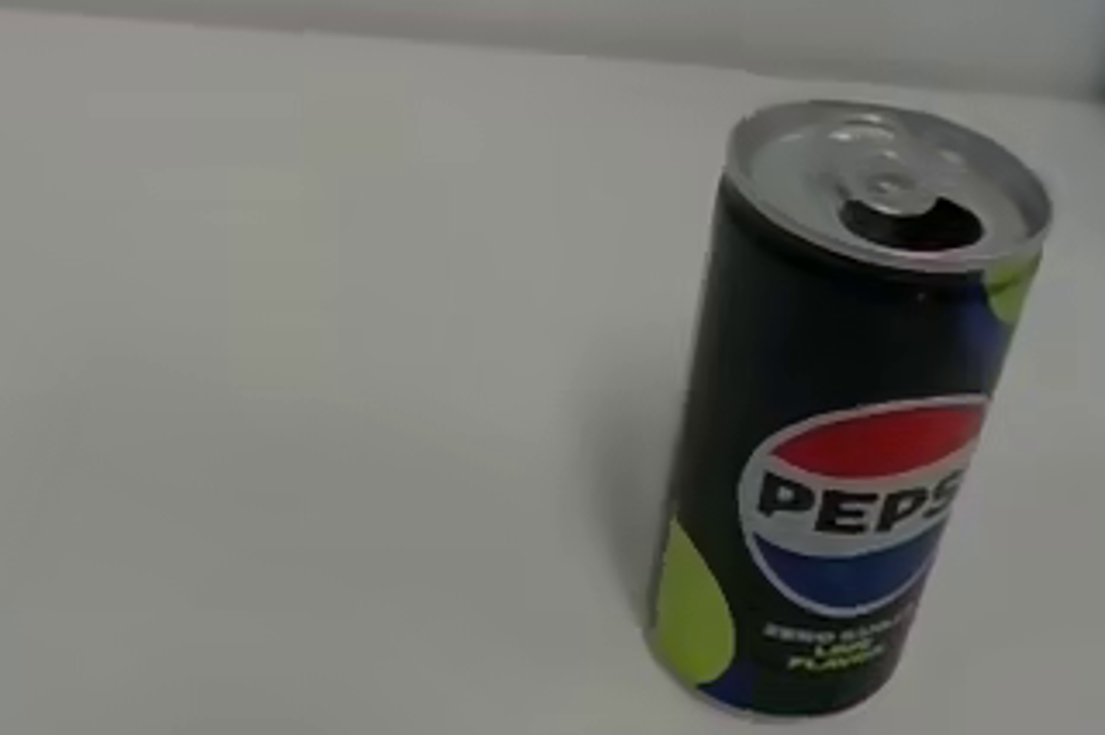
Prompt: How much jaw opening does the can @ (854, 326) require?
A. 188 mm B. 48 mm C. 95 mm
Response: B.

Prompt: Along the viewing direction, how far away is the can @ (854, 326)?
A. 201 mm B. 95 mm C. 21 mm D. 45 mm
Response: A.

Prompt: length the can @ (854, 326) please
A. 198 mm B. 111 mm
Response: B.

